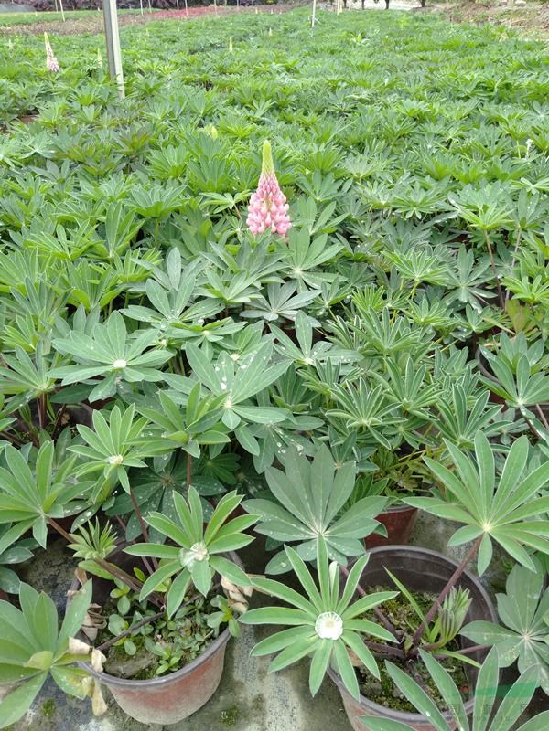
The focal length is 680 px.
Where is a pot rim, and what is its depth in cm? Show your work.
Pixel: (395, 712)
Endpoints: (384, 715), (445, 556)
Apparent span = √((445 - 384)² + (715 - 556)²) = 170 px
True span ≈ 16.6 cm
Distance from the camera = focal length · true span / apparent span = 680 · 16.6 / 170 = 66.4 cm
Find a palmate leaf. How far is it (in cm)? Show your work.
Pixel: (319, 620)
Endpoints: (255, 578), (378, 675)
Apparent span = √((378 - 255)² + (675 - 578)²) = 157 px
True span ≈ 14.3 cm
Distance from the camera = focal length · true span / apparent span = 680 · 14.3 / 157 = 61.9 cm
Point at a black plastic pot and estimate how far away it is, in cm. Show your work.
Pixel: (169, 686)
Endpoints: (76, 582), (195, 710)
Apparent span = √((195 - 76)² + (710 - 582)²) = 175 px
True span ≈ 19.2 cm
Distance from the camera = focal length · true span / apparent span = 680 · 19.2 / 175 = 74.6 cm
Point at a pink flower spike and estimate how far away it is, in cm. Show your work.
Pixel: (268, 201)
Endpoints: (265, 140), (272, 232)
Apparent span = √((272 - 265)² + (232 - 140)²) = 92 px
True span ≈ 14.3 cm
Distance from the camera = focal length · true span / apparent span = 680 · 14.3 / 92 = 105.7 cm
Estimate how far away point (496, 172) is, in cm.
126.9
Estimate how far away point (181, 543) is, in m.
0.657
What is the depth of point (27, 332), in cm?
82.1
